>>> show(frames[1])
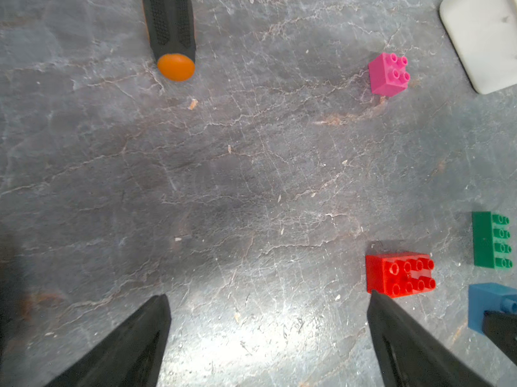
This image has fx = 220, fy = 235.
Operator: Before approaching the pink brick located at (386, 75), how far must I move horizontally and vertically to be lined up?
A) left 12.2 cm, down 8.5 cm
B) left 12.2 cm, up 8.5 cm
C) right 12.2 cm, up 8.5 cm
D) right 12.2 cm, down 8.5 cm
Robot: C
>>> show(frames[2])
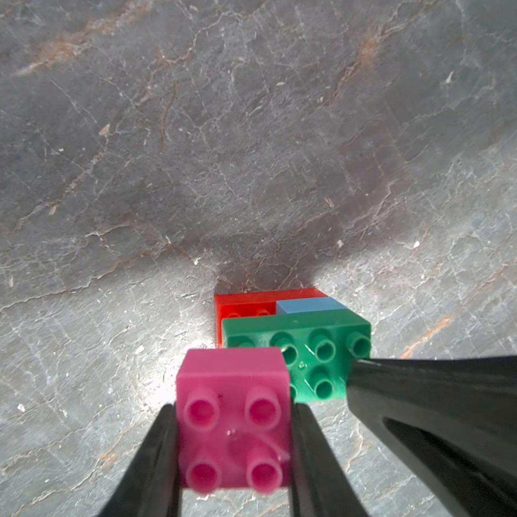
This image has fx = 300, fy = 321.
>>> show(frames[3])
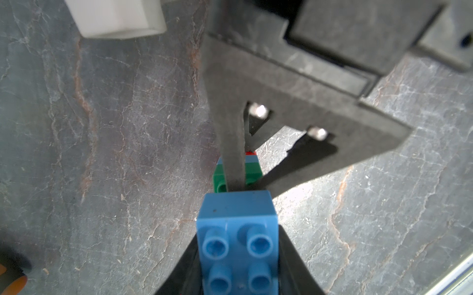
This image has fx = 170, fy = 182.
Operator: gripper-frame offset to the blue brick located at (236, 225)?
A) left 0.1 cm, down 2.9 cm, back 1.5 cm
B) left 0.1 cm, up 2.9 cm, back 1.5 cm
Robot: B
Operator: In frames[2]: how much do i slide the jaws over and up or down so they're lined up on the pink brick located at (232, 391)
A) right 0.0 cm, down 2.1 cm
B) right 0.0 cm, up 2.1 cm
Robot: B
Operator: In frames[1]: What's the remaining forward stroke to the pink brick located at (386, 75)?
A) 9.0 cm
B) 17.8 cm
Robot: B
